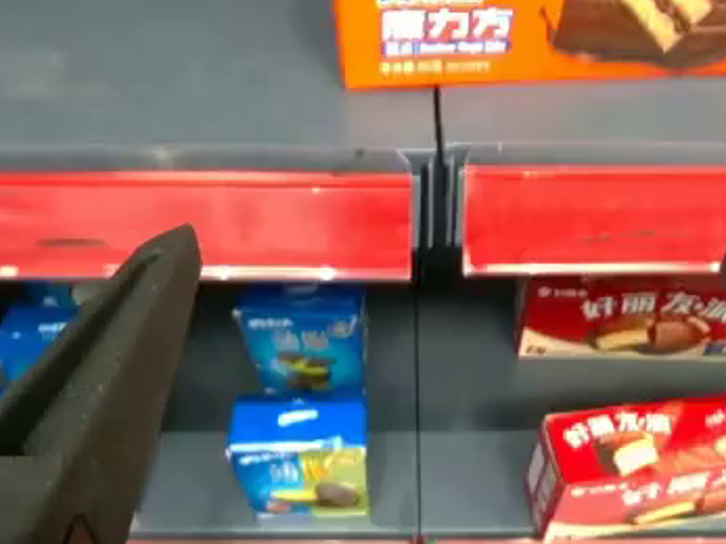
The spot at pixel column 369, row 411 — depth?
around 25.5 inches
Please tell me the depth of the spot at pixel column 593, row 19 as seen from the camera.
around 10.8 inches
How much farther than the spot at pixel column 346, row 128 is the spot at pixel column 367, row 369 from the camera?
around 15.6 inches
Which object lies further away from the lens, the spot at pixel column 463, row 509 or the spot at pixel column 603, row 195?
the spot at pixel column 463, row 509
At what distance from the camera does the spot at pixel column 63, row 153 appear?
around 10.7 inches
